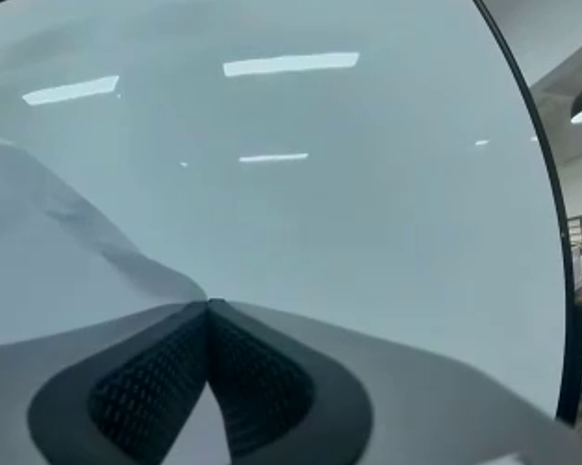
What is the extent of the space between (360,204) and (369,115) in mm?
92

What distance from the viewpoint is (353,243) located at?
0.848ft

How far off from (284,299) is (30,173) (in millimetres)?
281

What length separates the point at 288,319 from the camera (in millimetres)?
236

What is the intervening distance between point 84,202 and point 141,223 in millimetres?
62

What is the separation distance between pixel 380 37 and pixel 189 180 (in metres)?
0.277

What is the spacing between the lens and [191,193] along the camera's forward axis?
0.782ft

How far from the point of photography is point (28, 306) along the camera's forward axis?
0.646ft

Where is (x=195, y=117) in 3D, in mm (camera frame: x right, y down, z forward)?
(-90, -110, 244)

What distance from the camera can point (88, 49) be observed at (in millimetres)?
225

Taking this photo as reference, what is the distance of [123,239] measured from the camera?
8.66 inches

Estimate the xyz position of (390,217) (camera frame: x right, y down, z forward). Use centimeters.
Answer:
(9.1, -1.1, 26.6)

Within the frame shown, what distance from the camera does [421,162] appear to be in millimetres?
278

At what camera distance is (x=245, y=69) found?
0.839 feet

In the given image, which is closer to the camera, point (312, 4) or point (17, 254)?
point (17, 254)

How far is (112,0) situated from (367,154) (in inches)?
14.92

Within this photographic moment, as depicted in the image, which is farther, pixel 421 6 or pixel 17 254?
pixel 421 6

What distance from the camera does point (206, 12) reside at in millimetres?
254

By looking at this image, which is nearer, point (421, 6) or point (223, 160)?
point (223, 160)

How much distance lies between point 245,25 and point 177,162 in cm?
18.4

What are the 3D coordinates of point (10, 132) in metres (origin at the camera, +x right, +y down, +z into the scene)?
(-0.321, -0.100, 0.204)
